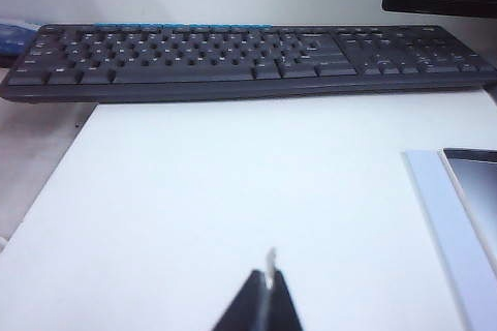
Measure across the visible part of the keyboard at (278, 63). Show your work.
Physical size: about 42.9 cm
Opposite edges: (14, 63), (487, 63)
Apparent size = 487 - 14 = 473 px
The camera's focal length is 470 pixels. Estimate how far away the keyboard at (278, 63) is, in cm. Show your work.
Depth = focal length * physical size / apparent size = 470 * 42.9 / 473 = 42.6 cm
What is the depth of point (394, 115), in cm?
41.4
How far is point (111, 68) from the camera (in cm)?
39.2
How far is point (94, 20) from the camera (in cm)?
57.9
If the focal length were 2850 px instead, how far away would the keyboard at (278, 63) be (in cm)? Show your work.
Depth = focal length * physical size / apparent size = 2850 * 42.9 / 473 = 258.5 cm
